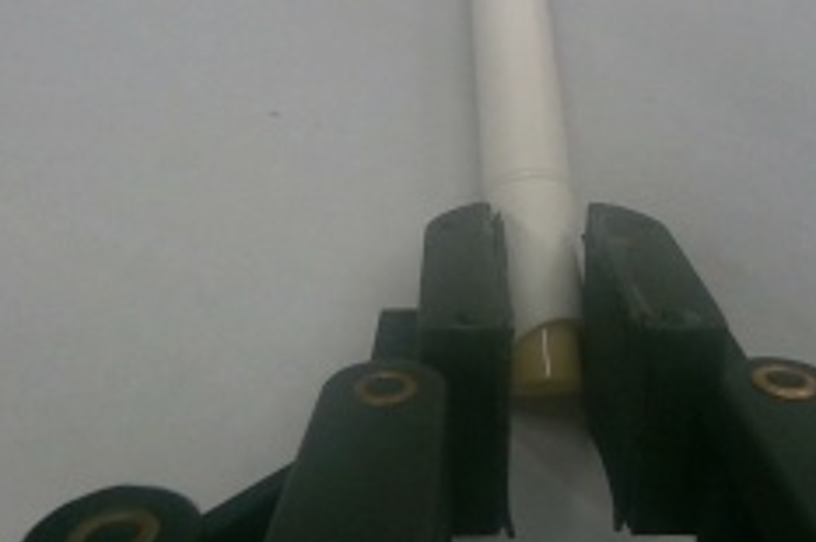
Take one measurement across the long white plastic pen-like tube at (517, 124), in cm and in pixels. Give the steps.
True span ≈ 1.2 cm
Edge pixels: (480, 129), (560, 119)
Span in the image = √((560 - 480)² + (129 - 119)²) = 81 px
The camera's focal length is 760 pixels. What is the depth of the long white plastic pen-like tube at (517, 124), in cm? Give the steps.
Depth = focal length · true span / span in the image = 760 · 1.2 / 81 = 11.3 cm
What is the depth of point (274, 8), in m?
0.131
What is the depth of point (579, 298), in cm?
9.2
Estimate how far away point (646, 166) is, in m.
0.120
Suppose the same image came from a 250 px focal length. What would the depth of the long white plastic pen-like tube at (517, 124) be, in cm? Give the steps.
Depth = focal length · true span / span in the image = 250 · 1.2 / 81 = 3.7 cm
